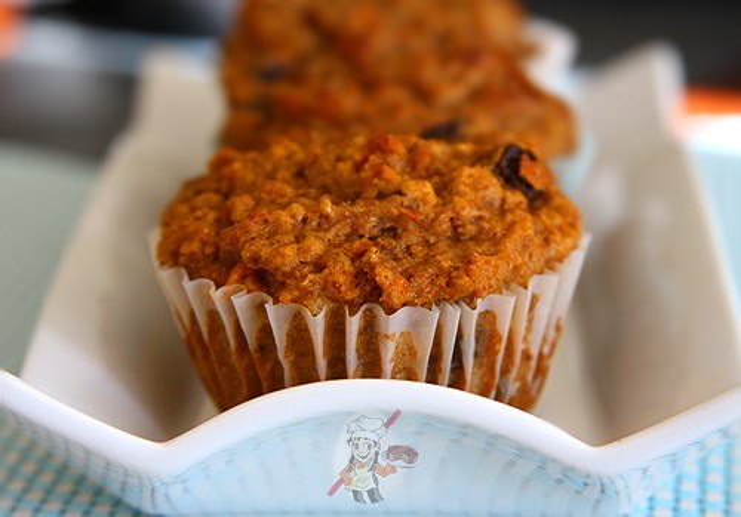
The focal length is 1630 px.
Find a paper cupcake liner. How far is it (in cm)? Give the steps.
Location: (372, 337)
Endpoints: (185, 339), (559, 334)
Apparent size = √((559 − 185)² + (339 − 334)²) = 374 px
Physical size ≈ 6.1 cm
Distance = focal length × physical size ÷ apparent size = 1630 × 6.1 ÷ 374 = 26.6 cm
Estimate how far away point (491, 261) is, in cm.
25.6
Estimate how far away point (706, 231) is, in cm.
31.7
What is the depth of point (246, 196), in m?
0.271
